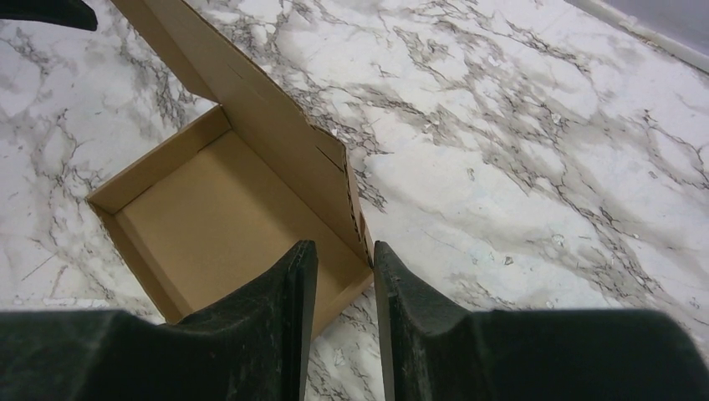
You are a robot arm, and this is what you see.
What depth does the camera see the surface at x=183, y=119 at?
Roughly 35.2 cm from the viewpoint.

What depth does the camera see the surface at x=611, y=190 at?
Roughly 29.8 cm from the viewpoint.

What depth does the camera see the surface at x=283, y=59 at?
Roughly 38.0 cm from the viewpoint.

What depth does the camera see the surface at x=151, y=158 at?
Roughly 30.1 cm from the viewpoint.

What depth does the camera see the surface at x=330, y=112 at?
Roughly 34.7 cm from the viewpoint.

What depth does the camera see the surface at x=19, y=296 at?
Roughly 28.2 cm from the viewpoint.

